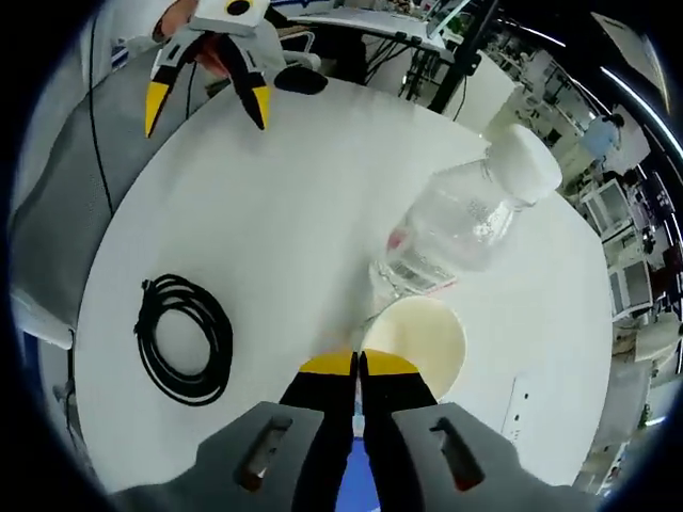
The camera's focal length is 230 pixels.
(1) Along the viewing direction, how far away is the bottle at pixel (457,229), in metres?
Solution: 0.096m
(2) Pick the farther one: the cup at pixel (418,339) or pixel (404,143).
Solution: pixel (404,143)
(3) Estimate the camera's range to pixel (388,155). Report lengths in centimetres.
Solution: 28.6cm
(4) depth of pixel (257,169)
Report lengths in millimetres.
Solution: 235mm
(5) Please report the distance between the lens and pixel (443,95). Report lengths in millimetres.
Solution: 417mm
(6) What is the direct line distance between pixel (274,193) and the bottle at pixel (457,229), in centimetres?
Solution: 19.3cm
